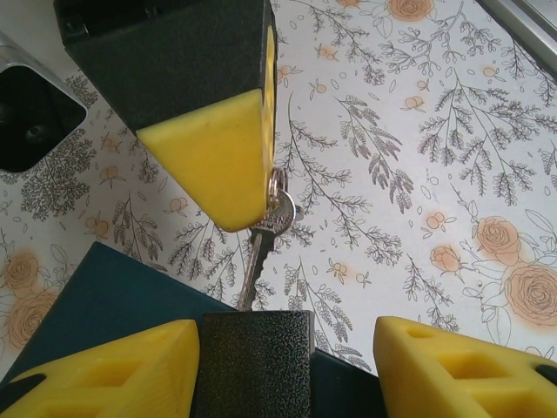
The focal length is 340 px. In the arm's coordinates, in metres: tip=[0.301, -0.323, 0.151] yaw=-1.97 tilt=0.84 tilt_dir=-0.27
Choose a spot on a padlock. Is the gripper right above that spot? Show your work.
Padlock: pixel (252, 366)
Going straight down, the gripper lands at: (288, 333)
Error right in the image ≈ -0.009 m
Error up in the image ≈ -0.008 m
Image right, in the arm's axes = (cos(yaw), sin(yaw)) = (cos(-1.97), sin(-1.97)) = (-0.389, -0.921)
Image up, in the arm's axes = (-sin(yaw), cos(yaw)) = (0.921, -0.389)
Move = error right × image right + error up × image up = -0.009 × (-0.389, -0.921) + (-0.008) × (0.921, -0.389) = (-0.004, 0.011) m
Goal = tip + move = (0.301, -0.323) + (-0.004, 0.011) = (0.297, -0.312) m
Length of the move = √((-0.004)² + 0.011²) = 0.012 m
Lined up (within 0.02 m)? 0.012 < 0.02, so yes
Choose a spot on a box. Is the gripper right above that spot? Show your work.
Box: pixel (97, 297)
Going straight down, the gripper lands at: (288, 333)
Error right in the image ≈ -0.065 m
Error up in the image ≈ 0.012 m
Image right, in the arm's axes = (cos(yaw), sin(yaw)) = (cos(-1.97), sin(-1.97)) = (-0.389, -0.921)
Image up, in the arm's axes = (-sin(yaw), cos(yaw)) = (0.921, -0.389)
Move = error right × image right + error up × image up = -0.065 × (-0.389, -0.921) + 0.012 × (0.921, -0.389) = (0.036, 0.055) m
Goal = tip + move = (0.301, -0.323) + (0.036, 0.055) = (0.337, -0.268) m
Length of the move = √(0.036² + 0.055²) = 0.066 m
Lined up (within 0.02 m)? 0.066 ≥ 0.02, so no
